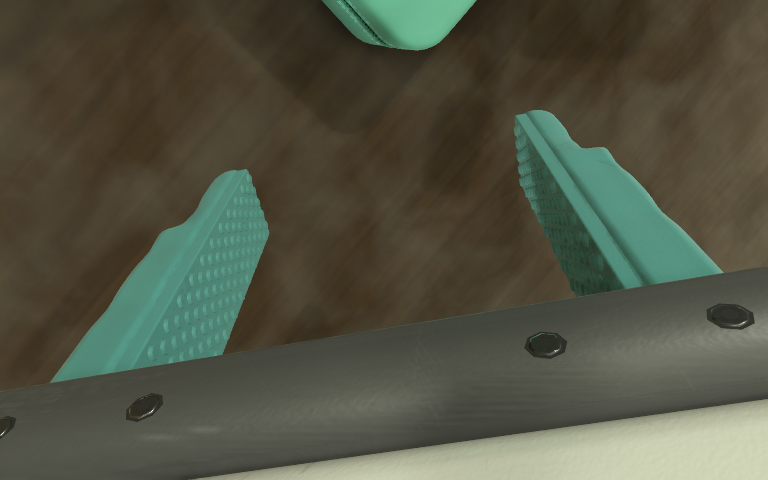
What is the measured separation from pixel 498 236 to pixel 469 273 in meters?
0.03

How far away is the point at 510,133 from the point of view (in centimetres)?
32.2

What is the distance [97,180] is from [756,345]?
0.815 feet

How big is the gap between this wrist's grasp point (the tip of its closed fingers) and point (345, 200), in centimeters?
11.3

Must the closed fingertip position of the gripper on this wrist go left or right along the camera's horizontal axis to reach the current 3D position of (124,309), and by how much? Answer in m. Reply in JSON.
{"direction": "left", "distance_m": 0.054}

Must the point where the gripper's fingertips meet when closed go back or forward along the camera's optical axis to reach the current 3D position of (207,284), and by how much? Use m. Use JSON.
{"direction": "back", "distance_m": 0.046}

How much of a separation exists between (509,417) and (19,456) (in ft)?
0.19

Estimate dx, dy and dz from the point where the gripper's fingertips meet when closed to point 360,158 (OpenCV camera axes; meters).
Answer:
(-0.012, -0.021, 0.107)

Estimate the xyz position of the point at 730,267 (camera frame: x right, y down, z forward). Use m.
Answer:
(0.265, 0.021, 0.444)

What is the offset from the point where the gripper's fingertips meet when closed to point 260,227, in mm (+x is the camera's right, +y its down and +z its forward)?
(-40, 16, 0)

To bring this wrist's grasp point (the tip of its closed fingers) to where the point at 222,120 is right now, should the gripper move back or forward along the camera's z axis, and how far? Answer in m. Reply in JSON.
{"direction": "forward", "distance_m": 0.074}

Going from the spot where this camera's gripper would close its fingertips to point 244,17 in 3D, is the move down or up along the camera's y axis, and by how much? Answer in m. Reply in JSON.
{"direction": "up", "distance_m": 0.075}

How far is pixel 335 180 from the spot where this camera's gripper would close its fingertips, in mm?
109

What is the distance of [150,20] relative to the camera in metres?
0.23

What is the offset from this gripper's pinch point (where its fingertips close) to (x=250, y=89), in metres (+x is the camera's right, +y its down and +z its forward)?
(-0.060, -0.047, 0.074)

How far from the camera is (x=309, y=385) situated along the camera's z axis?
7.1cm

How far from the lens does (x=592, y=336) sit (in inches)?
2.66

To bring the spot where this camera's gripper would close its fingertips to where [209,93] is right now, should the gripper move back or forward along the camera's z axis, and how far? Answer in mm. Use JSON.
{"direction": "forward", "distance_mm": 68}

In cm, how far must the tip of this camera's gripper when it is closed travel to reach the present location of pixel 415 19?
7.8

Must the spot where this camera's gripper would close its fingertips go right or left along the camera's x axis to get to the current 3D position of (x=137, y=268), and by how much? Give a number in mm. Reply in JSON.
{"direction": "left", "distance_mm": 58}
